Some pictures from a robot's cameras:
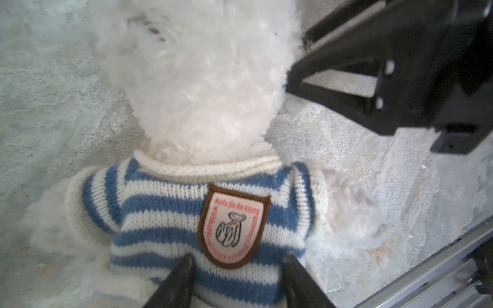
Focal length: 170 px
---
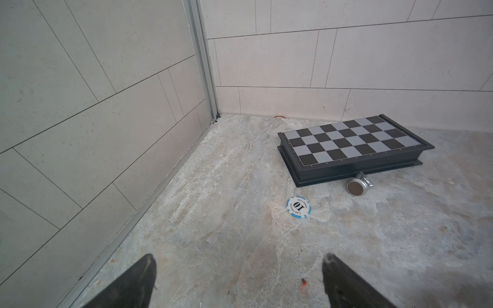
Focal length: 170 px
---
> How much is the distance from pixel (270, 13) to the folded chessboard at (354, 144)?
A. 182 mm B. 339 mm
B
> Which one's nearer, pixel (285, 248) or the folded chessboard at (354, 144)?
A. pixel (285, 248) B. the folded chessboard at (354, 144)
A
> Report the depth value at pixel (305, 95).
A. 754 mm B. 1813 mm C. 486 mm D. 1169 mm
C
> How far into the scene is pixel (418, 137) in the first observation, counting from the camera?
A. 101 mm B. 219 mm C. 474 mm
B
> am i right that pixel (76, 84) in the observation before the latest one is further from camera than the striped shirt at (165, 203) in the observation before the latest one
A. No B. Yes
B
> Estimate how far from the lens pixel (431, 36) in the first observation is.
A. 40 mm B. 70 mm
B
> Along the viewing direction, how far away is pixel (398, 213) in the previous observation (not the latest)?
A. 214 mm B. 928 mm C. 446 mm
A
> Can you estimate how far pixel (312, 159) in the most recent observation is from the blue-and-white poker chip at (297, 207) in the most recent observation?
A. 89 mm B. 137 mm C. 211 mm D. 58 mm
A
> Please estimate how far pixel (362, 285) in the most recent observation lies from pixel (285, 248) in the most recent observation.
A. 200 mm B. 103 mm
A
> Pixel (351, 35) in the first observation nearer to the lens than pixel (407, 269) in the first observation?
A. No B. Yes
B
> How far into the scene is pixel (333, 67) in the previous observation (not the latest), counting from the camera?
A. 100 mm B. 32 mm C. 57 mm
A
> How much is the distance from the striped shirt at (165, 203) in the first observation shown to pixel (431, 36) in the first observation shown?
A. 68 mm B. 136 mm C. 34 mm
B
